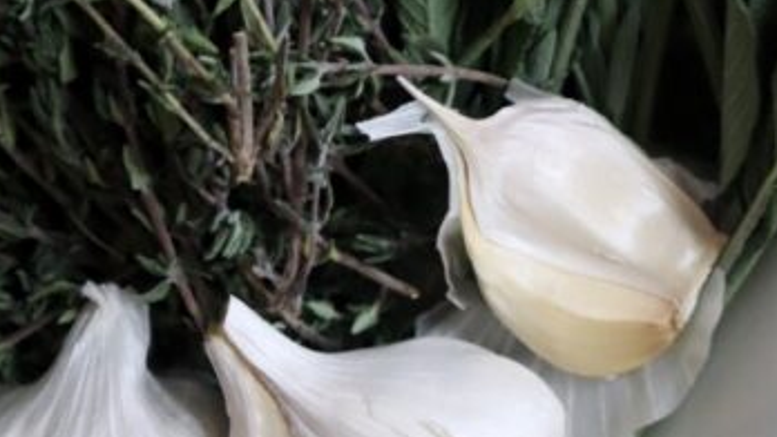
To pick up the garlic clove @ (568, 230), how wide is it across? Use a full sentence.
The garlic clove @ (568, 230) is roughly 2.8 centimetres across.
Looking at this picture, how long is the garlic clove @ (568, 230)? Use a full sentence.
The actual length of the garlic clove @ (568, 230) is close to 4.6 centimetres.
